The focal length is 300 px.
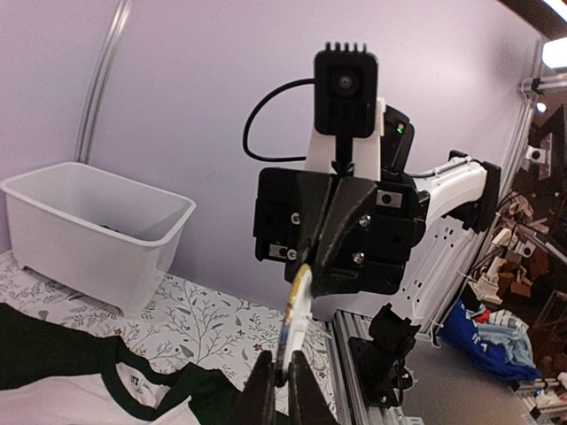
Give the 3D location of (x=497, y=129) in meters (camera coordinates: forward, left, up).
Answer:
(0.614, -0.548, 0.198)

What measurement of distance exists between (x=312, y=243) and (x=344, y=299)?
2.234ft

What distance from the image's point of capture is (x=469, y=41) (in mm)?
563

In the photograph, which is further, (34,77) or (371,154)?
(34,77)

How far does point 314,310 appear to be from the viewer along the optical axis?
740 millimetres

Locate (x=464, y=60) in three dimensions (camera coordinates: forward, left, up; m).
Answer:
(0.577, -0.442, 0.355)

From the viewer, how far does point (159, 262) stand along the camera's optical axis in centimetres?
46.8

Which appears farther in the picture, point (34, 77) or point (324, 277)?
point (34, 77)

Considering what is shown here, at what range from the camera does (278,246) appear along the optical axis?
0.19 metres

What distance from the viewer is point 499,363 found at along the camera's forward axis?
22.97 inches

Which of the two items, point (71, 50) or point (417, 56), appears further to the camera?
point (417, 56)

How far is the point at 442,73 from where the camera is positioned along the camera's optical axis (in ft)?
1.94

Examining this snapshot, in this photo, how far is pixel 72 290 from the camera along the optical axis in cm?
45.3

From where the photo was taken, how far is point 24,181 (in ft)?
1.44

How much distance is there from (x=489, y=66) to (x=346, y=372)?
2.555ft

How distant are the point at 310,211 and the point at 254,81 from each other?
21.97 inches

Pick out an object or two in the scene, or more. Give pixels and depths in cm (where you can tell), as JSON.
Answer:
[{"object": "blue garment", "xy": [482, 328], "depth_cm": 68.3}, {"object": "brooch", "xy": [298, 309]}]

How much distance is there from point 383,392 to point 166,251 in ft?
1.54
